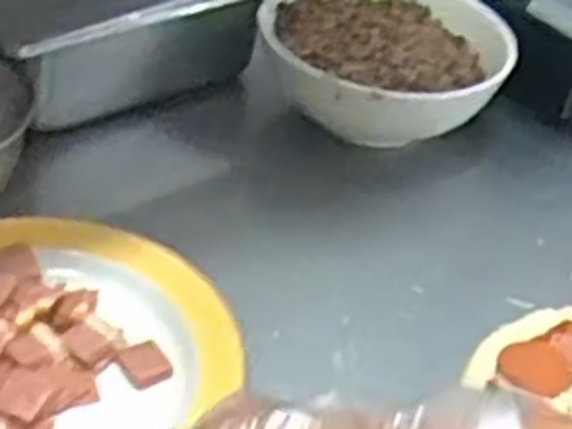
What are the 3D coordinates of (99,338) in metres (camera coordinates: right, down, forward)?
(-0.113, 0.075, 0.671)

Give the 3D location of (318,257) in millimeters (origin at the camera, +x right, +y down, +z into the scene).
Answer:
(22, 29, 763)

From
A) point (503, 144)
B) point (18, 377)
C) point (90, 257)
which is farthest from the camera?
point (503, 144)

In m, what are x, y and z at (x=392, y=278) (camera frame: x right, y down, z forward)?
(0.073, 0.044, 0.763)

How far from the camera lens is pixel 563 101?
37.09 inches

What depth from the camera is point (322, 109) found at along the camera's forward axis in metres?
0.85

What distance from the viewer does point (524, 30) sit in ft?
3.00

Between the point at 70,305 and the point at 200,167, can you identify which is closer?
the point at 70,305

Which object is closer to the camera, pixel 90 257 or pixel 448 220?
pixel 90 257

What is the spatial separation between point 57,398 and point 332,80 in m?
0.32

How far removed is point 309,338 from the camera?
2.355 ft

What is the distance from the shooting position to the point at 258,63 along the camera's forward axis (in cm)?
95.2

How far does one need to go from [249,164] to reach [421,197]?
0.14 m

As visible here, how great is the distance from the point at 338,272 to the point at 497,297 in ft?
0.38

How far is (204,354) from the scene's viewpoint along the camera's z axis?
678 mm

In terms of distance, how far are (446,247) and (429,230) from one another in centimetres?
1.8

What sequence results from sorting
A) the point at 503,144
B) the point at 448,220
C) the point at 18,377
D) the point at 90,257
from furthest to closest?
1. the point at 503,144
2. the point at 448,220
3. the point at 90,257
4. the point at 18,377

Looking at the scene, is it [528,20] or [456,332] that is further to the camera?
[528,20]

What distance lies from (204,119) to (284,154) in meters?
0.14

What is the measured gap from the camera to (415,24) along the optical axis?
3.071ft

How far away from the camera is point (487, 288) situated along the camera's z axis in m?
0.78

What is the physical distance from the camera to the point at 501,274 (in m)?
0.79

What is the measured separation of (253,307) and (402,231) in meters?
0.13
